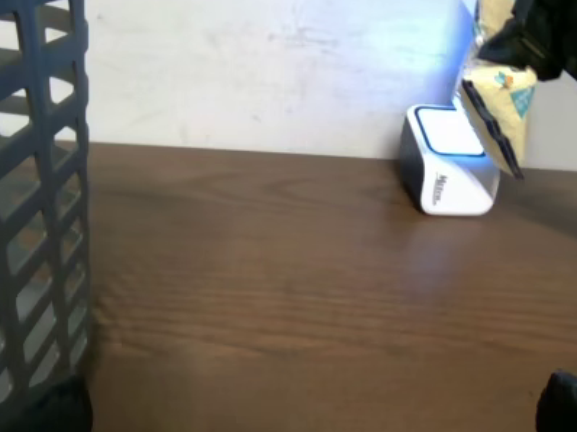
lateral and vertical TCP move to the snack packet @ (499, 94): 16.6 cm to the right; 0.1 cm up.
the scanner @ (451, 168) left/right from fingers: 14.2 cm to the right.
fingertip plane to the snack packet @ (499, 94): 35.3 cm.
